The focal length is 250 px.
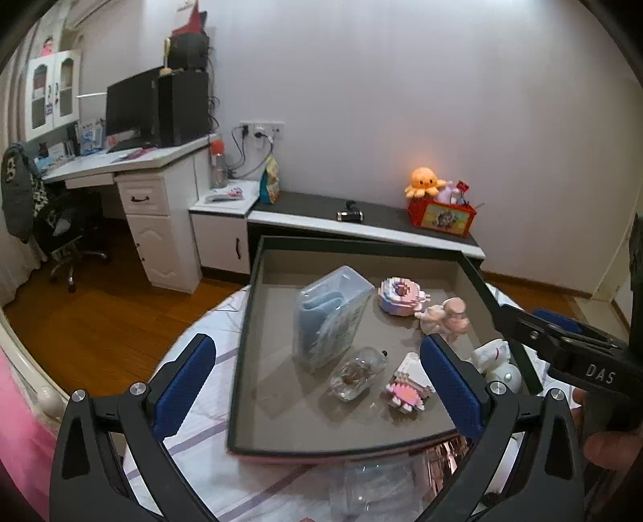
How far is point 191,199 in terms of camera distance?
3.485 ft

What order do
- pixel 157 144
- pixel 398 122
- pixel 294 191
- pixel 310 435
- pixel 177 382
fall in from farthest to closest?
pixel 294 191
pixel 398 122
pixel 157 144
pixel 310 435
pixel 177 382

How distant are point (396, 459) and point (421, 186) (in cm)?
116.8

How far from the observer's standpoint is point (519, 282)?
150.3 cm

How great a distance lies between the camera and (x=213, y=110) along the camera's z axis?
109.2 cm

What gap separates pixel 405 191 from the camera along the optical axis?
45.94 inches

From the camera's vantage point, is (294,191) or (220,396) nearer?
(220,396)

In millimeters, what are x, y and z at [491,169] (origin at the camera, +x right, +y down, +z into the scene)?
(1022, -549, 1095)

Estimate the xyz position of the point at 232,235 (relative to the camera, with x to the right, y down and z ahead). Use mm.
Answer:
(-392, -135, 1116)

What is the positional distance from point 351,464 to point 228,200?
3.816 ft

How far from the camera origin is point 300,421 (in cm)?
17.7

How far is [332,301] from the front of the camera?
17.2 cm

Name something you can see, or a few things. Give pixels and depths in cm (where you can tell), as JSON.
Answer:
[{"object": "dark shallow tray", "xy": [248, 321], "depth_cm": 20.9}, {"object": "clear plastic box", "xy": [334, 313]}, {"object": "pink block toy", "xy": [400, 295], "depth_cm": 27.4}, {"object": "doll", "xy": [443, 318], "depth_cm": 21.8}, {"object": "clear glass bottle", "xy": [355, 372]}]

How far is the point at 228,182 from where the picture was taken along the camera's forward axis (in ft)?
4.156

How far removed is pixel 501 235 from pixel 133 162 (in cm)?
209.6

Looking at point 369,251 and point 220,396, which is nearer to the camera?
point 220,396

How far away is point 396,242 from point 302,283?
82.7 centimetres

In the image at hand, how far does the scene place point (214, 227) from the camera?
109.8 cm
